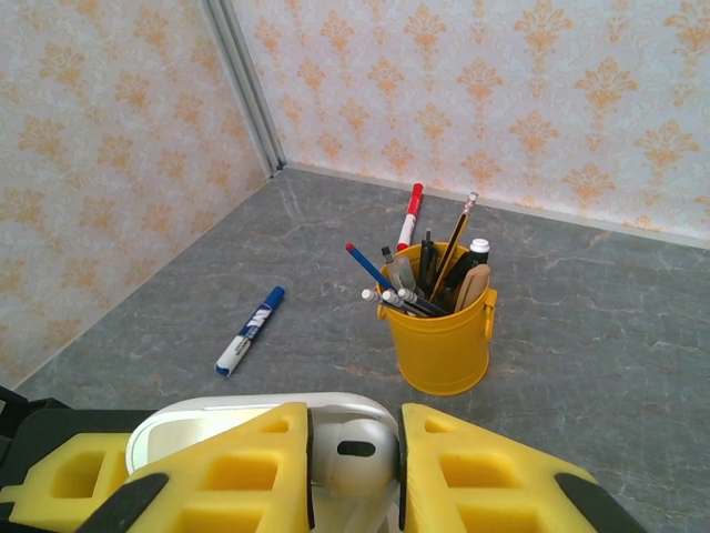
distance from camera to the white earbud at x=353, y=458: 8 cm.
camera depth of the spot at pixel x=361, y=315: 51 cm.
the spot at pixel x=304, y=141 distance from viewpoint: 81 cm.
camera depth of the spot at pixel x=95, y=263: 66 cm.
